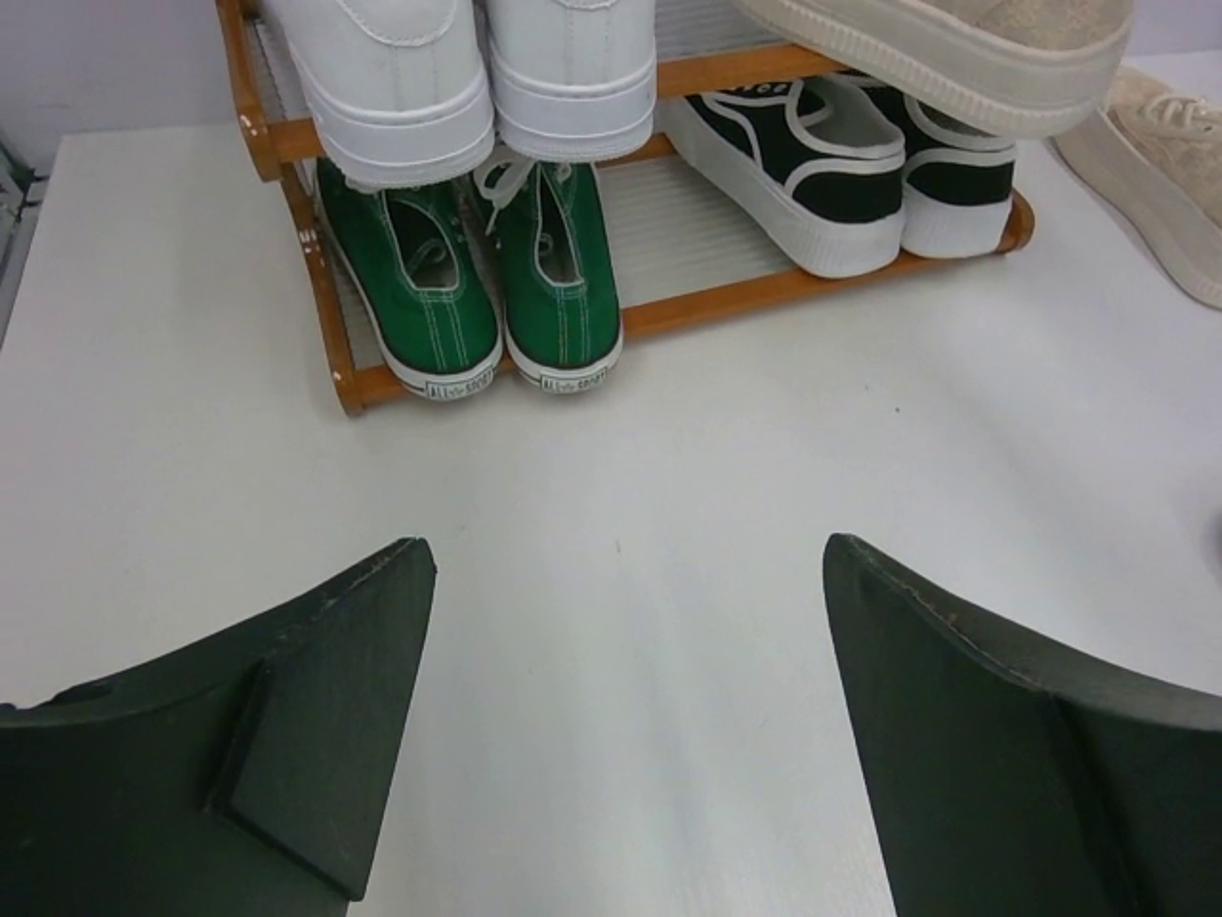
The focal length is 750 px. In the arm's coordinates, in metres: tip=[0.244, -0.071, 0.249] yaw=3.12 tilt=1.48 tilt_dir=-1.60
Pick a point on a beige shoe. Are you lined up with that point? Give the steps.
Beige shoe: at (1016, 67)
Where the gripper would land if lowered vertically: (601, 794)
Error right in the picture: about 0.195 m
Error up in the picture: about 0.296 m
Picture right, in the arm's axes = (cos(yaw), sin(yaw)) = (cos(3.12), sin(3.12)) = (-1.000, 0.022)
Picture up, in the arm's axes = (-sin(yaw), cos(yaw)) = (-0.022, -1.000)
Move = error right * picture right + error up * picture up = 0.195 * (-1.000, 0.022) + 0.296 * (-0.022, -1.000) = (-0.202, -0.292) m
New position = tip + move = (0.244, -0.071) + (-0.202, -0.292) = (0.042, -0.363) m
Distance to move = sqrt((-0.202)^2 + (-0.292)^2) = 0.355 m
Lined up (within 0.02 m)? 0.355 >= 0.02, so no
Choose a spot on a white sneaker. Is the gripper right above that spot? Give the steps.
White sneaker: at (575, 62)
Where the gripper would land if lowered vertically: (601, 794)
Error right in the picture: about -0.019 m
Error up in the picture: about 0.233 m
Picture right, in the arm's axes = (cos(yaw), sin(yaw)) = (cos(3.12), sin(3.12)) = (-1.000, 0.022)
Picture up, in the arm's axes = (-sin(yaw), cos(yaw)) = (-0.022, -1.000)
Move = error right * picture right + error up * picture up = -0.019 * (-1.000, 0.022) + 0.233 * (-0.022, -1.000) = (0.014, -0.233) m
New position = tip + move = (0.244, -0.071) + (0.014, -0.233) = (0.258, -0.304) m
Distance to move = sqrt(0.014^2 + (-0.233)^2) = 0.233 m
Lined up (within 0.02 m)? 0.233 >= 0.02, so no
